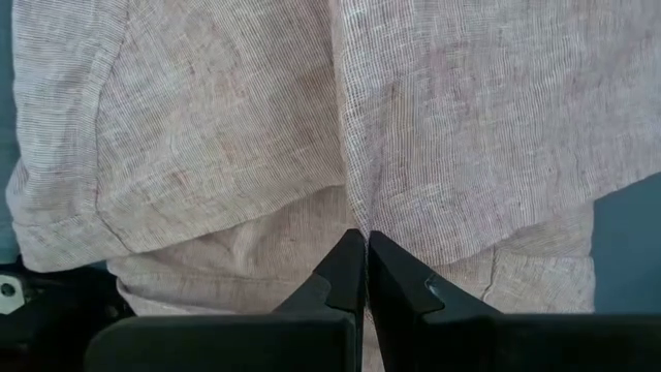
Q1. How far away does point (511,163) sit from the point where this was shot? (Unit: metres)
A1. around 0.145 m

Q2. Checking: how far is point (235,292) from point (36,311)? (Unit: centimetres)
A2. around 13.5 cm

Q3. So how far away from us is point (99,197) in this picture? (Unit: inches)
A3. around 5.7 in

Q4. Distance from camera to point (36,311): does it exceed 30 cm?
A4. no

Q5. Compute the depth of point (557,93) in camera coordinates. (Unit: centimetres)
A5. around 13.9 cm

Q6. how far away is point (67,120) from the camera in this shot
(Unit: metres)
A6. around 0.134 m

